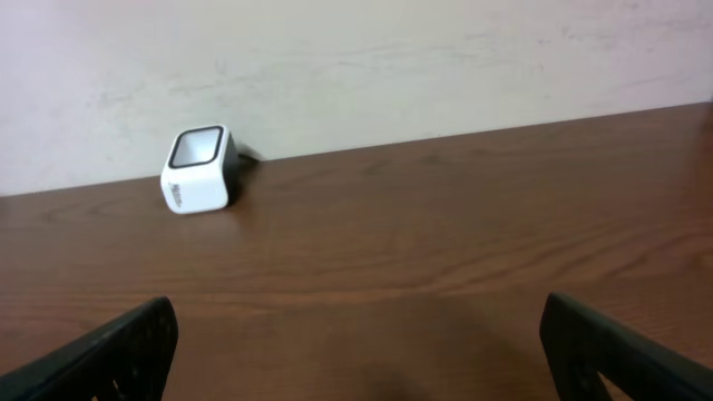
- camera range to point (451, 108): 0.58 m
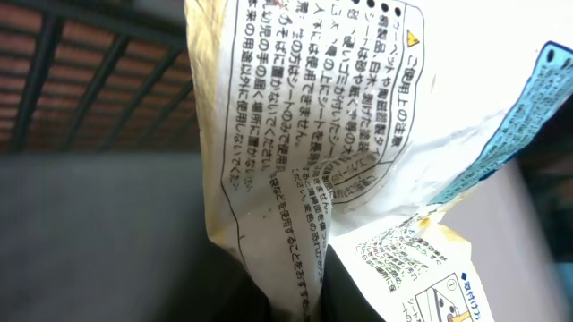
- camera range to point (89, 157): 0.34 m
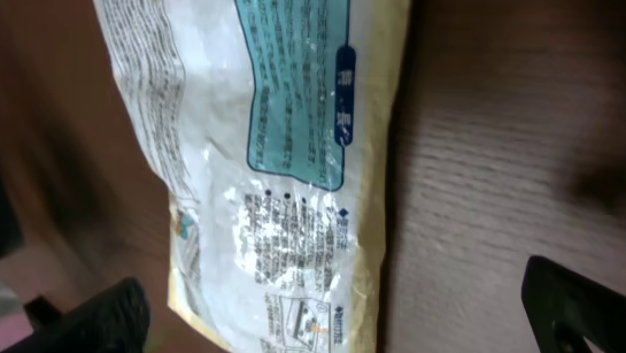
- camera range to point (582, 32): 0.09 m
